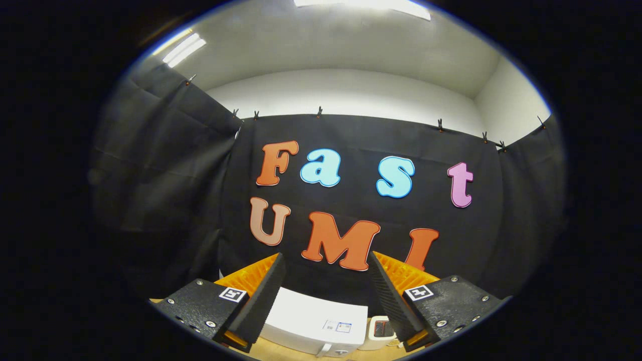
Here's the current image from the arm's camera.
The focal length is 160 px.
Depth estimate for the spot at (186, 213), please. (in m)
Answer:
Depth: 0.702 metres.
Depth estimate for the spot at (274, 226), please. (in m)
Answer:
Depth: 0.836 metres.
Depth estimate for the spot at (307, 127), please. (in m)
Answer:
Depth: 0.945 metres.
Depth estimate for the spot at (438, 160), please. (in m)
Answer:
Depth: 0.691 metres.
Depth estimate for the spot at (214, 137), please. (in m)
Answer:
Depth: 0.886 metres.
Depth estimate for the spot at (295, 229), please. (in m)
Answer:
Depth: 0.797 metres.
